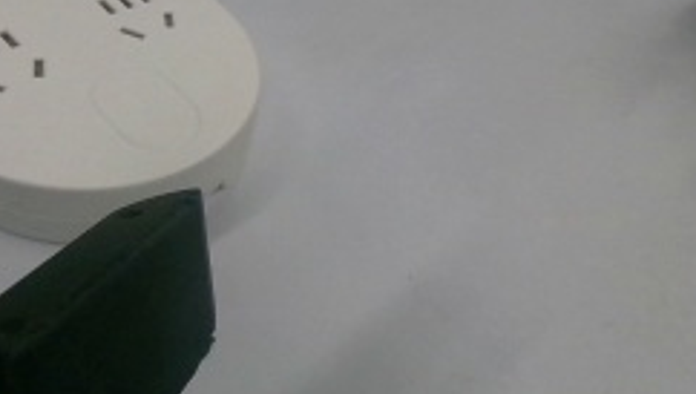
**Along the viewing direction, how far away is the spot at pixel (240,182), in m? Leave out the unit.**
0.229

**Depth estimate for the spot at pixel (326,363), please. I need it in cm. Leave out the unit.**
19.9

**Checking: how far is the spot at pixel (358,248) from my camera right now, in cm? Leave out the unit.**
22.4

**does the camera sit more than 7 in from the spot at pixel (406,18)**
yes

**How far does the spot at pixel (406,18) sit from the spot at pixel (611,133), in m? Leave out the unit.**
0.114

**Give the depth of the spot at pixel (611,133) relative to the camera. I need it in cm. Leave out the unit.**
28.7

